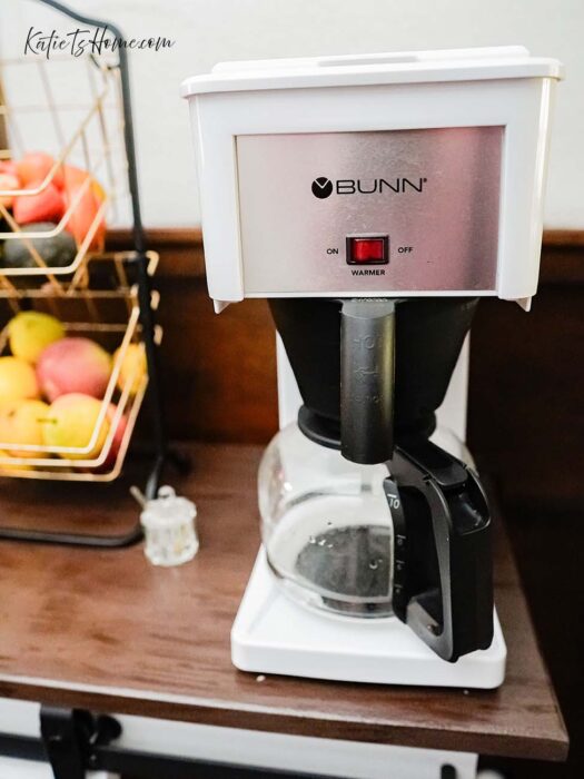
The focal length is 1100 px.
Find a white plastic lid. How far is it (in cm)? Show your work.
Location: (375, 69)
Opposite edges: (181, 86), (558, 62)
Apparent size = √((558 − 181)² + (86 − 62)²) = 378 px
Real size ≈ 18.7 cm
Distance = focal length × real size ÷ apparent size = 1100 × 18.7 ÷ 378 = 54.4 cm
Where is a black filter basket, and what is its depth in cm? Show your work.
Location: (409, 362)
Opposite edges: (292, 364), (456, 357)
Apparent size = √((456 − 292)² + (364 − 357)²) = 164 px
Real size ≈ 9.3 cm
Distance = focal length × real size ÷ apparent size = 1100 × 9.3 ÷ 164 = 62.4 cm
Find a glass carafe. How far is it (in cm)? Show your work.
Location: (327, 525)
Opposite edges: (285, 427), (369, 617)
Apparent size = √((369 − 285)² + (617 − 427)²) = 208 px
Real size ≈ 13.6 cm
Distance = focal length × real size ÷ apparent size = 1100 × 13.6 ÷ 208 = 71.9 cm
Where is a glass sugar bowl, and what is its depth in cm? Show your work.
Location: (169, 529)
Opposite edges: (166, 486), (172, 564)
Apparent size = √((172 − 166)² + (564 − 486)²) = 78 px
Real size ≈ 5.4 cm
Distance = focal length × real size ÷ apparent size = 1100 × 5.4 ÷ 78 = 76.2 cm
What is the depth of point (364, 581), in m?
0.68
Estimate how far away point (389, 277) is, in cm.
57.1
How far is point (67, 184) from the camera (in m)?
0.79
